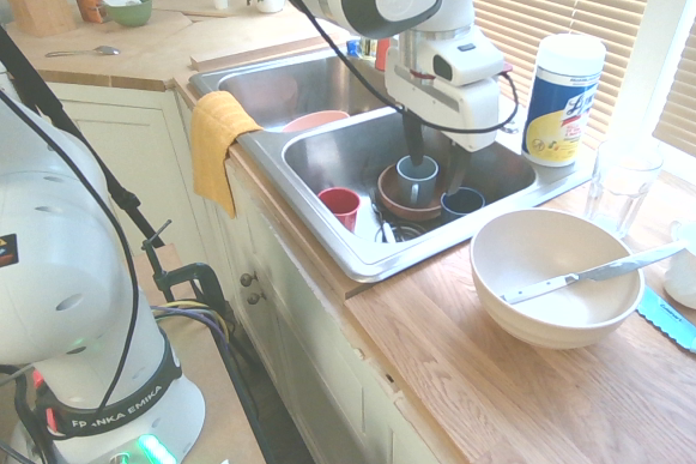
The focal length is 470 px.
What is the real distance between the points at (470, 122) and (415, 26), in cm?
11.9
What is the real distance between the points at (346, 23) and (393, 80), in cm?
20.0
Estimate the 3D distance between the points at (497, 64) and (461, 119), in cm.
7.0
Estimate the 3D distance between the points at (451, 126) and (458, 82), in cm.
7.5
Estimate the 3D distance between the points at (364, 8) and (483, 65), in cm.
14.3
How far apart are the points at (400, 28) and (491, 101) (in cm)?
13.3
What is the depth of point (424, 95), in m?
0.589
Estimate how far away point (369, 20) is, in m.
0.440
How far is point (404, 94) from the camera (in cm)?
63.4
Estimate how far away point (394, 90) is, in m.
0.654
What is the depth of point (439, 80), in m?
0.530
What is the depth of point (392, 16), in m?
0.442
